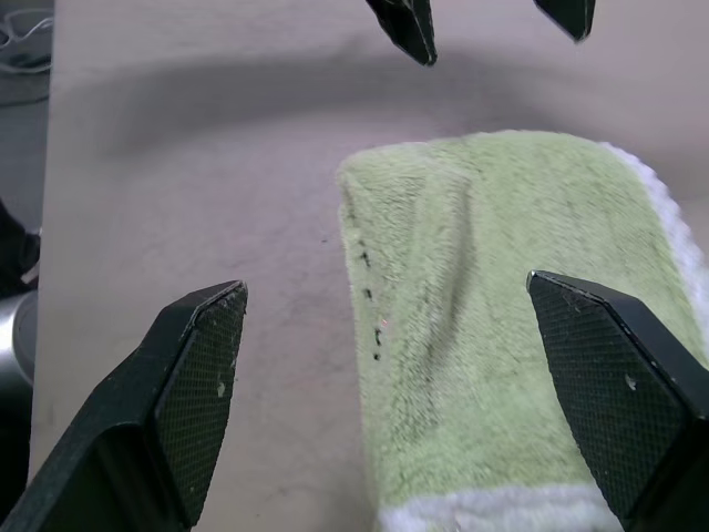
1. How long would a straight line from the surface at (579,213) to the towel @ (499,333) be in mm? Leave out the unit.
56
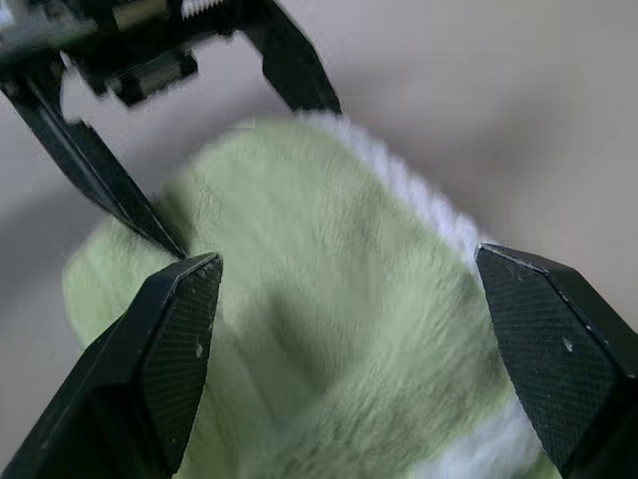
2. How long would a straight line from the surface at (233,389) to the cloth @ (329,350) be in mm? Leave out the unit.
26
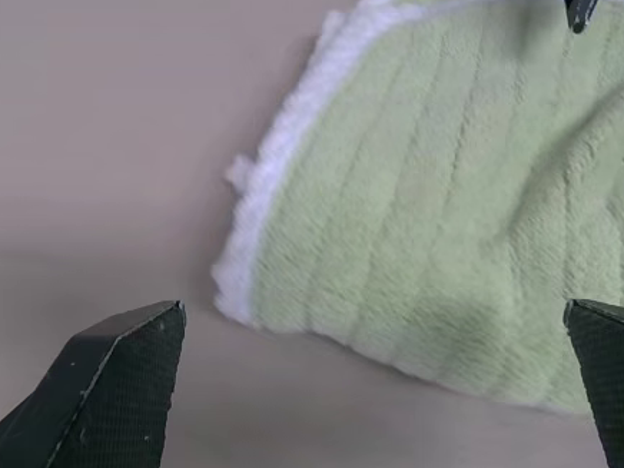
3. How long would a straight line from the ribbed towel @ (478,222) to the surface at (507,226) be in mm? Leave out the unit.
9
